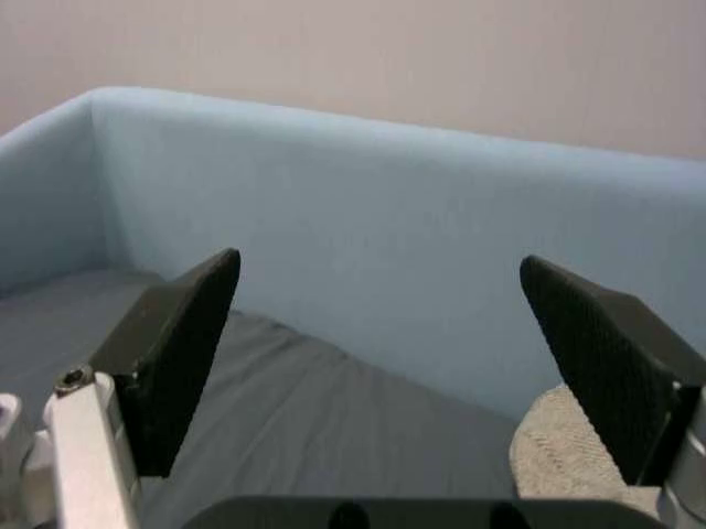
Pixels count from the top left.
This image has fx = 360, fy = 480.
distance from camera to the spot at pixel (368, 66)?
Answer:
Approximately 0.773 m
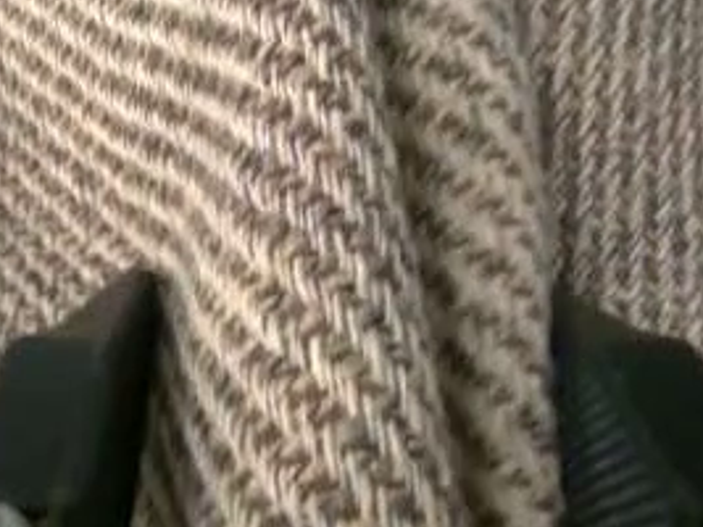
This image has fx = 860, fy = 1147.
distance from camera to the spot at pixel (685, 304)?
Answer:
Approximately 0.164 m
